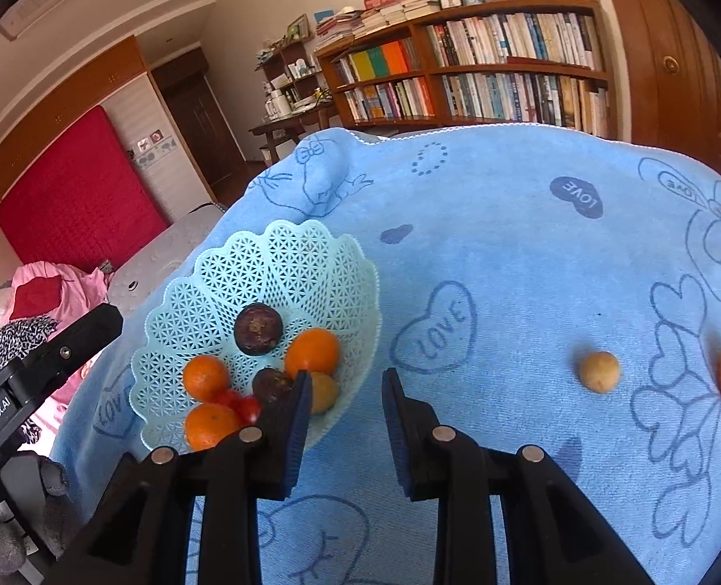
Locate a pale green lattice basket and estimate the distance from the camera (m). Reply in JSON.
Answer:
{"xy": [301, 254], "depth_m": 0.257}

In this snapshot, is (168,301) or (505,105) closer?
(168,301)

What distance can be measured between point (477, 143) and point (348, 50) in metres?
1.556

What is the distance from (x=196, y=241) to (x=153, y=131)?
228.4cm

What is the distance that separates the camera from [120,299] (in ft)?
4.483

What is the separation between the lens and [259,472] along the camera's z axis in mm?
59

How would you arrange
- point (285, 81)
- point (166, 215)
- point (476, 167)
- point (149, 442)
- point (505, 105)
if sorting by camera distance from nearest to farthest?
point (149, 442) < point (476, 167) < point (505, 105) < point (285, 81) < point (166, 215)

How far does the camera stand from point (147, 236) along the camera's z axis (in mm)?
2558

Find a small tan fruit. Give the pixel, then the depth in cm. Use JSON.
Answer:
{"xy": [598, 372], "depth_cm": 12.7}

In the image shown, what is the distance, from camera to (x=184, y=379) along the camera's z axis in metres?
0.194

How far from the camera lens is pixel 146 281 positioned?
1.379 metres

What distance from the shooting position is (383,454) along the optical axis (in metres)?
0.156

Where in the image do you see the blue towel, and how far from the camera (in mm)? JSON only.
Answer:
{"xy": [520, 254], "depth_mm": 226}

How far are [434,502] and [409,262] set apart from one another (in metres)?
0.189

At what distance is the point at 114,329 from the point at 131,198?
3.309 meters

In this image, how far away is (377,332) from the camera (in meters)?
0.158

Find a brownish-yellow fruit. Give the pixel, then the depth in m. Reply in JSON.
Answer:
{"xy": [324, 392], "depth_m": 0.164}

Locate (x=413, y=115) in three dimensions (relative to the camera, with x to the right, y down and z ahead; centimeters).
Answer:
(29.3, -94.1, 137.6)

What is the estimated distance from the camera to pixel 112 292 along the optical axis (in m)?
1.528

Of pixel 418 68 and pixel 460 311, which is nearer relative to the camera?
pixel 460 311

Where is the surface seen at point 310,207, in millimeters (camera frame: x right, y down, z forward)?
(-58, -99, 336)
